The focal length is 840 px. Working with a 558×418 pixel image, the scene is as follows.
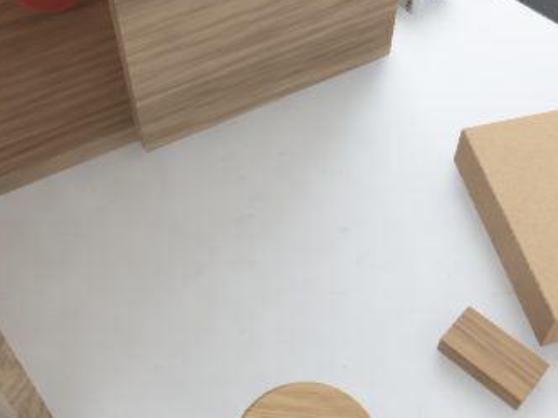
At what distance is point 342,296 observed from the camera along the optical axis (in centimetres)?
53.1

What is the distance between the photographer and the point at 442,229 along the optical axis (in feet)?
1.833

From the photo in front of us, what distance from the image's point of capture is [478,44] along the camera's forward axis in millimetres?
651

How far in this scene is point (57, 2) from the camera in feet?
2.020

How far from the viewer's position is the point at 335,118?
24.03 inches
